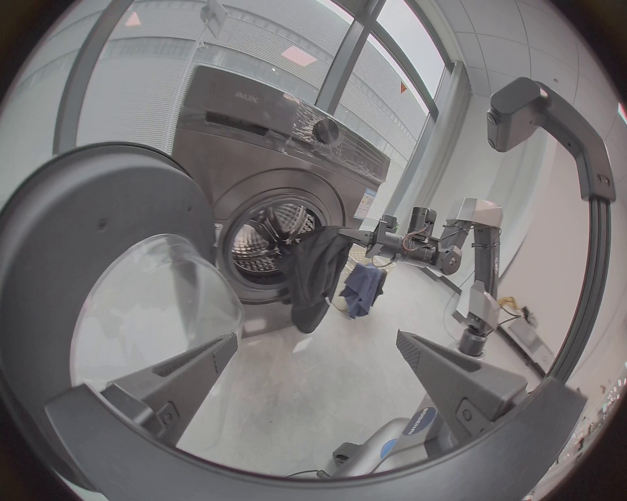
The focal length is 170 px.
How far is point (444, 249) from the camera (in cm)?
31.8
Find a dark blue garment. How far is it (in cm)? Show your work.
Pixel: (363, 287)
Opposite edges: (346, 311), (377, 267)
Size in the image = √((377 - 346)² + (311 - 267)²) = 54 px
Actual size ≈ 28.5 cm
Depth = focal length × actual size / size in the image = 170 × 28.5 / 54 = 89.7 cm
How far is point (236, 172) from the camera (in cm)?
29.9
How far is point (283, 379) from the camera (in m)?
0.553
